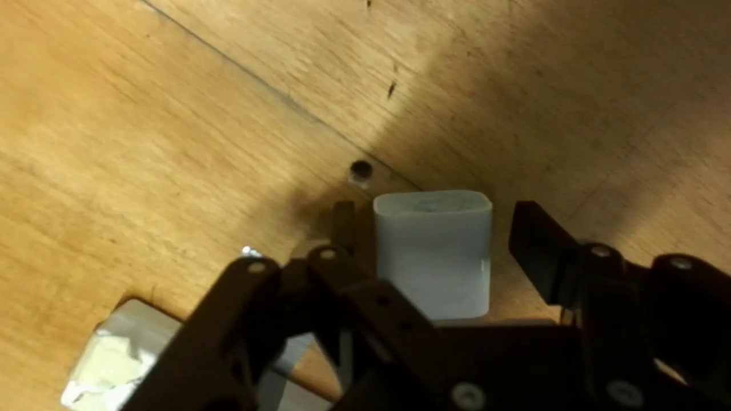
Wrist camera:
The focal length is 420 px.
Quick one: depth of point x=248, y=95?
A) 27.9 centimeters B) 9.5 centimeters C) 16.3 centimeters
C
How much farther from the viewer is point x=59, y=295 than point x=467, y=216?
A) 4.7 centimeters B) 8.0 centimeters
A
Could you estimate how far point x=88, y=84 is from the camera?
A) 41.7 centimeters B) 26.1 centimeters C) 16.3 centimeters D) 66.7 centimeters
C
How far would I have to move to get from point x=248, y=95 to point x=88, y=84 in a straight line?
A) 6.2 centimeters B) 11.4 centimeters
A
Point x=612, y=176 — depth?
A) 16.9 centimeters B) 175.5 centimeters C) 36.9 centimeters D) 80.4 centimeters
A
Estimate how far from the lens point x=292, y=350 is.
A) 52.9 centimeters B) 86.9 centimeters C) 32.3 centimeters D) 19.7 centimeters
D
